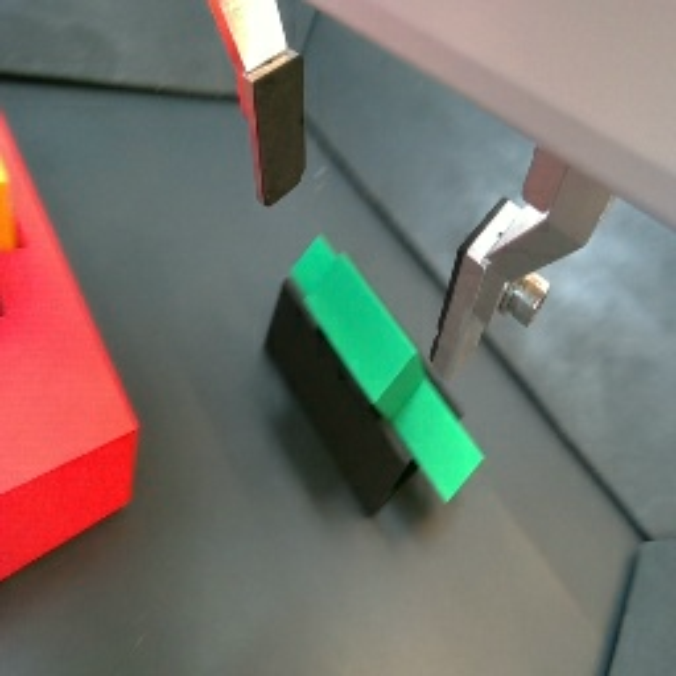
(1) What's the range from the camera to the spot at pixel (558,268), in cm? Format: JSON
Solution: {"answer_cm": 42.9}
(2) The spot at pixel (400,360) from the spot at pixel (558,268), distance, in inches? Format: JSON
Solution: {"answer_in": 12.0}
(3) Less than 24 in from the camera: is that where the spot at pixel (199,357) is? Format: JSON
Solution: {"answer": true}
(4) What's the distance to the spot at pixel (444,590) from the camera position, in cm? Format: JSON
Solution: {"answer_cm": 25.6}
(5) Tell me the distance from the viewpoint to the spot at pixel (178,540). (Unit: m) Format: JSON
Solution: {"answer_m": 0.209}
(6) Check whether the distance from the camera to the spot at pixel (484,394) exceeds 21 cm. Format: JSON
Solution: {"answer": true}
